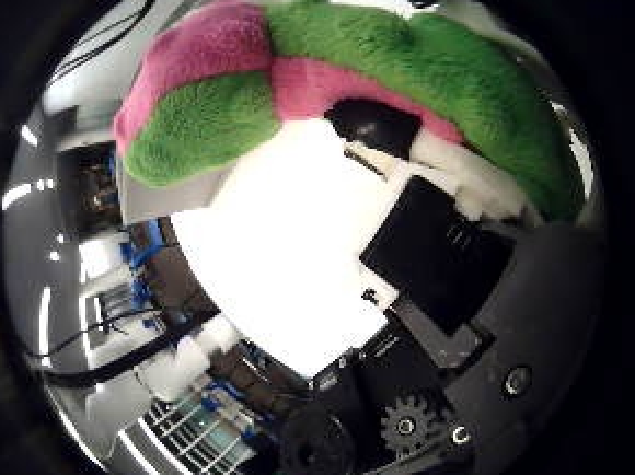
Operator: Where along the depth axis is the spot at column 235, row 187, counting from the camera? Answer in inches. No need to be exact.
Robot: 10 in.
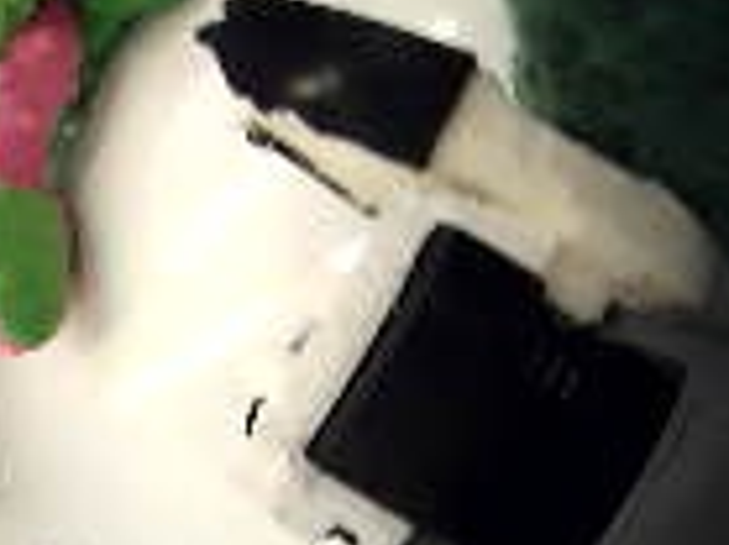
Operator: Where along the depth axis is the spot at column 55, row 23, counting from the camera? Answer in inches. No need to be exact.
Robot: 4 in.
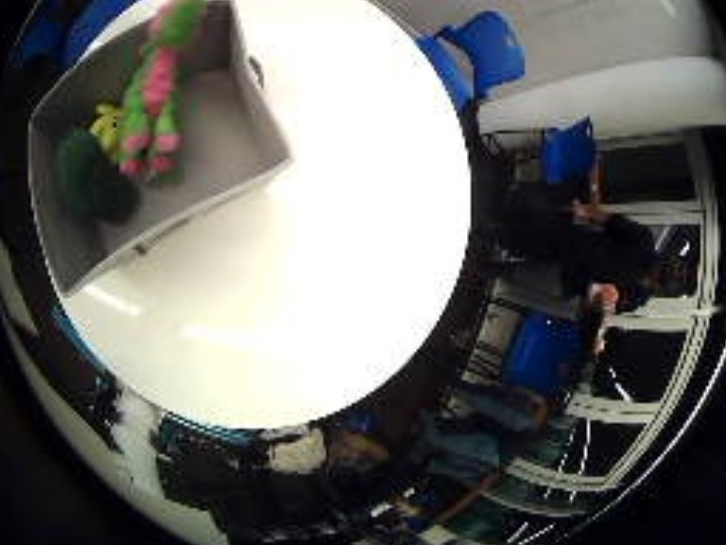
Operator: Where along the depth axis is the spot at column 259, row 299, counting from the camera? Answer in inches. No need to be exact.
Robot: 14 in.
